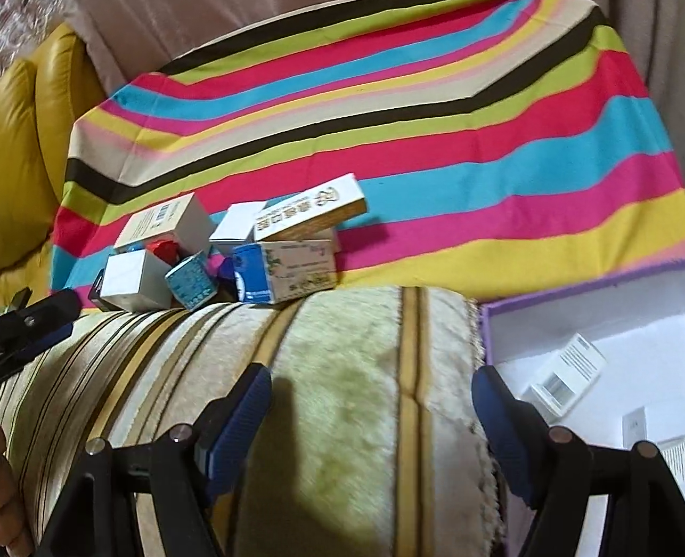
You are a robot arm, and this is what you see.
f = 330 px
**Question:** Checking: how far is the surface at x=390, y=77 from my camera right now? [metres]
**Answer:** Roughly 0.455 metres.

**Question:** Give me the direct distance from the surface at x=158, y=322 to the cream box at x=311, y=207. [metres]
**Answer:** Roughly 0.129 metres.

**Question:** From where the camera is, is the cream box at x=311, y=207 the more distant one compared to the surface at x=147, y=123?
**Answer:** No

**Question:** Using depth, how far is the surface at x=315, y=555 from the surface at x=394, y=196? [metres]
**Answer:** Roughly 0.260 metres.

